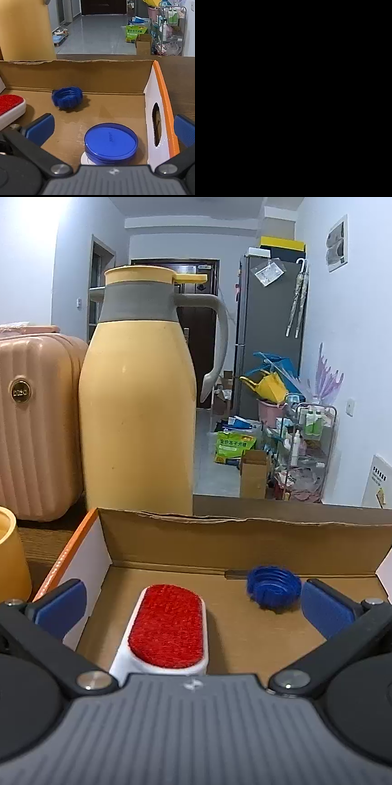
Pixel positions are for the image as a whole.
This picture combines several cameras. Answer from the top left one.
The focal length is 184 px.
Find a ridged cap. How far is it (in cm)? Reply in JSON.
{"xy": [68, 97], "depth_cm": 29.5}
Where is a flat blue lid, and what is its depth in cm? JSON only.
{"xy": [110, 140], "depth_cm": 20.9}
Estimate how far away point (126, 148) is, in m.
0.20
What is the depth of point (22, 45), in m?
0.37
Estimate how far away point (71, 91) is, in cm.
30.5
